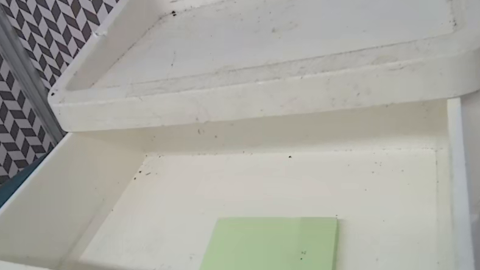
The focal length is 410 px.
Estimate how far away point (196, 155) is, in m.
0.345
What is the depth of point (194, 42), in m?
0.318
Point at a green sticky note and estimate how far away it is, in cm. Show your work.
Pixel: (269, 258)
Edge pixels: (206, 250), (334, 262)
Size in pixels = sqrt((334 - 206)^2 + (262 - 250)^2) = 129 px
True size: about 7.5 cm
Distance from the camera = focal length * true size / size in pixels = 410 * 7.5 / 129 = 23.8 cm
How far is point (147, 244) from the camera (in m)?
0.284
